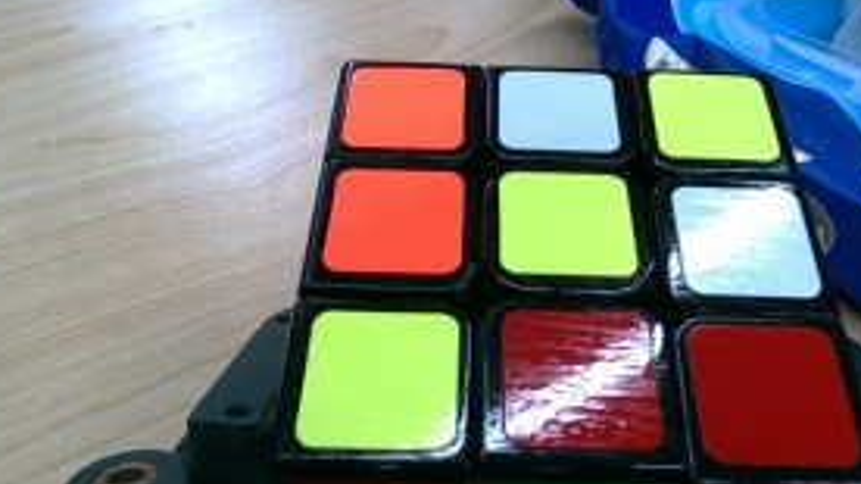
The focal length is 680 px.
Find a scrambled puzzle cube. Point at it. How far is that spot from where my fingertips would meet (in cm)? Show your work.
Where the fingertips would meet: pixel (527, 348), depth ~ 11.2 cm
Scrambled puzzle cube: pixel (556, 323), depth ~ 7.2 cm
Forward = object depth - fingertip depth = 7.2 - 11.2 = -4.0 cm
Right of the fingertips ~ 0.0 cm
Down from the fingertips ~ -0.3 cm
Distance = sqrt(forward**2 + right**2 + down**2) = sqrt((-4.0)**2 + 0.0**2 + (-0.3)**2) = 4.0 cm
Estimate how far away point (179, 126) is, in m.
0.212
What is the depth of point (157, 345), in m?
0.167
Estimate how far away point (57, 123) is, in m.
0.209
